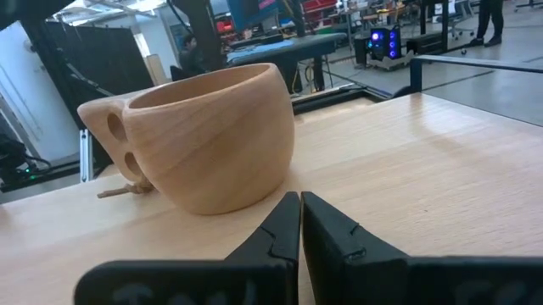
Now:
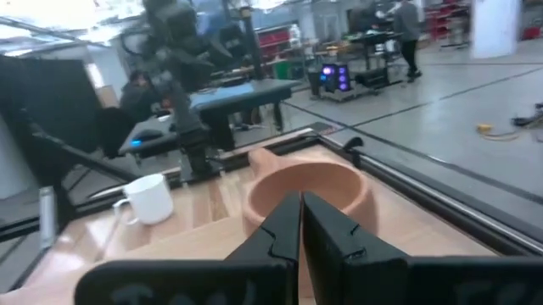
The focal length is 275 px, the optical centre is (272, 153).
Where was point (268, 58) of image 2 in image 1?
[311, 25]
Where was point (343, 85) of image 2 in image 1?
[392, 52]
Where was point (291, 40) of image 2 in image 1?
[337, 4]
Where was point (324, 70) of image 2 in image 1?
[372, 36]
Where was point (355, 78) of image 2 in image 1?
[406, 44]
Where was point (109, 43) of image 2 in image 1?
[154, 12]
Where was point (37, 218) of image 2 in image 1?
[79, 160]
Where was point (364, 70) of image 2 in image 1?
[418, 35]
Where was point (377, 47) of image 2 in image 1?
[437, 8]
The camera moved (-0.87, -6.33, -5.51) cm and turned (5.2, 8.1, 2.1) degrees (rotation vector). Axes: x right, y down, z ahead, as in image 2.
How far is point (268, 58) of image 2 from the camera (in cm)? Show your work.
Same point in image 1: (311, 25)
Lens distortion: small
Without the rotation = (311, 25) rotated by (-5.2, -8.1, -2.1) degrees = (267, 55)
Shift in y = 55 − 58 = -3 px, too small to triangulate
Depth by eye ≈ 471.7 cm
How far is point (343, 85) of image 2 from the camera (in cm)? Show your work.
Same point in image 1: (392, 52)
Lens distortion: small
Without the rotation = (392, 52) rotated by (-5.2, -8.1, -2.1) degrees = (343, 80)
Shift in y = 80 − 85 = -5 px, too small to triangulate
Depth by eye ≈ 399.2 cm
